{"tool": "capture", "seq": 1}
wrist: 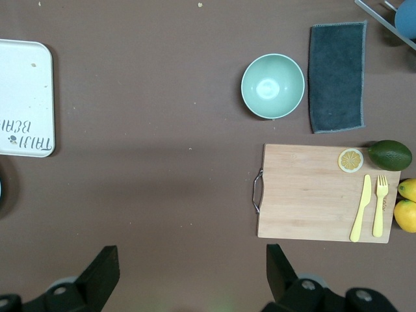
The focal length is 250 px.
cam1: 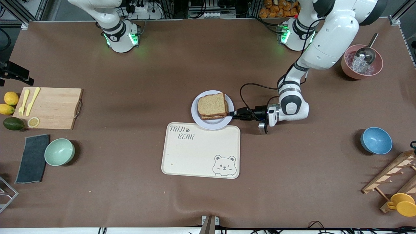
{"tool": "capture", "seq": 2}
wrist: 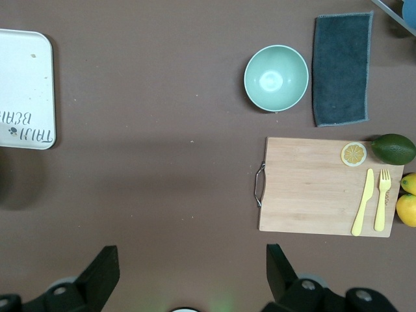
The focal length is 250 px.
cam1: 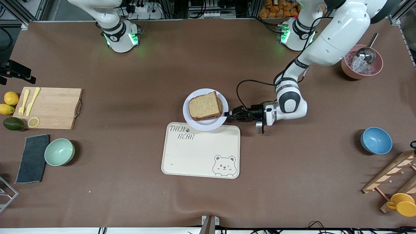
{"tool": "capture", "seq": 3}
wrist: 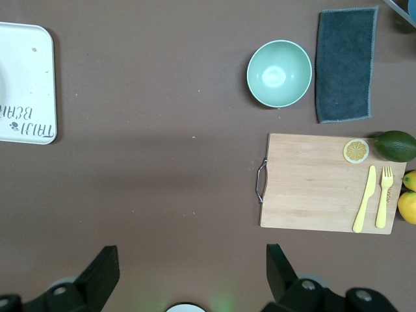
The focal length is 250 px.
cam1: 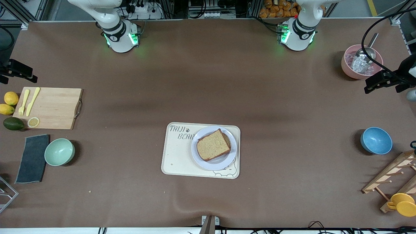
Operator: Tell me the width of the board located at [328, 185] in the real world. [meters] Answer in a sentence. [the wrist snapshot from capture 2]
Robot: I'd put it at 0.328m.
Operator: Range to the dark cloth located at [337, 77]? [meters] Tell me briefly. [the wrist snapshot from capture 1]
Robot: About 0.568m.
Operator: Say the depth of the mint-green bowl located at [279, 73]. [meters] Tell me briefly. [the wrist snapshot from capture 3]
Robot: 0.555m, roughly.
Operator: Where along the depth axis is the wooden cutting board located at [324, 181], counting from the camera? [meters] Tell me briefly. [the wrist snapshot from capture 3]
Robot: Around 0.604m.
